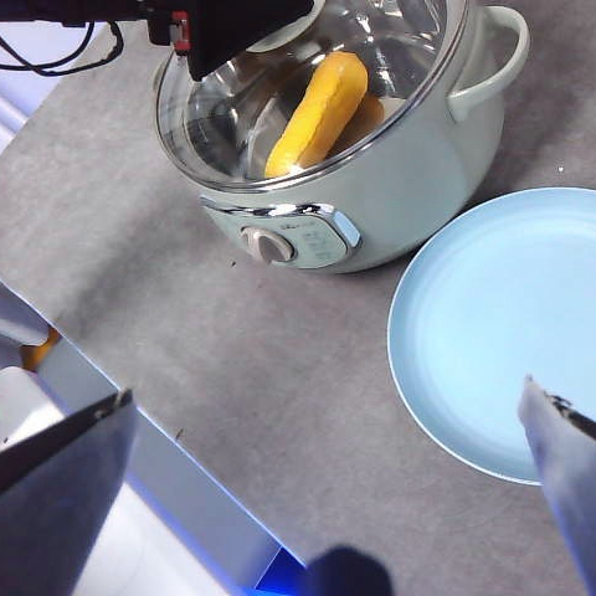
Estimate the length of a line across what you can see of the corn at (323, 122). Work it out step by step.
Actual span ~ 4.1 cm
Endpoints: (295, 108), (341, 132)
Span in the image = sqrt((341 - 295)**2 + (132 - 108)**2) = 52 px
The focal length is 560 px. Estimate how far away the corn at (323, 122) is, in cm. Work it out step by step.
Distance from the camera = focal length * actual span / span in the image = 560 * 4.1 / 52 = 44.2 cm
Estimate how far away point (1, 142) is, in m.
1.337
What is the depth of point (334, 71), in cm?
43.5
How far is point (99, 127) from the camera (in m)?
0.707
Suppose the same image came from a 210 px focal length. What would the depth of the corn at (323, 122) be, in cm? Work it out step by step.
Distance from the camera = focal length * actual span / span in the image = 210 * 4.1 / 52 = 16.6 cm
